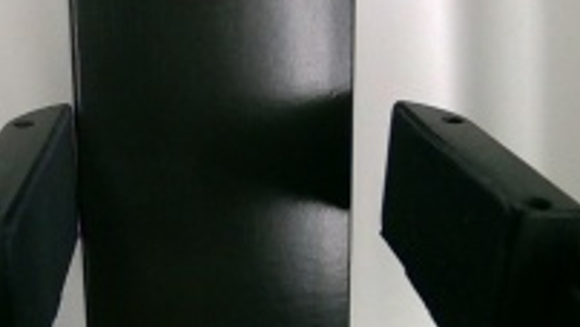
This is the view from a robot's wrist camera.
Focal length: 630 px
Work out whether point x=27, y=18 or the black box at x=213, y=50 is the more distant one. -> Farther: point x=27, y=18
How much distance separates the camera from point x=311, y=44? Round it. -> About 9 centimeters from the camera.
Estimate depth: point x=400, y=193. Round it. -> Its depth is about 10 centimeters.
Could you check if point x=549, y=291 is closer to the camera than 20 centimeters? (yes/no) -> yes
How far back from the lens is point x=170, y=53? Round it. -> About 9 centimeters from the camera.
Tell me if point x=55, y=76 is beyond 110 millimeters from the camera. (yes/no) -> yes
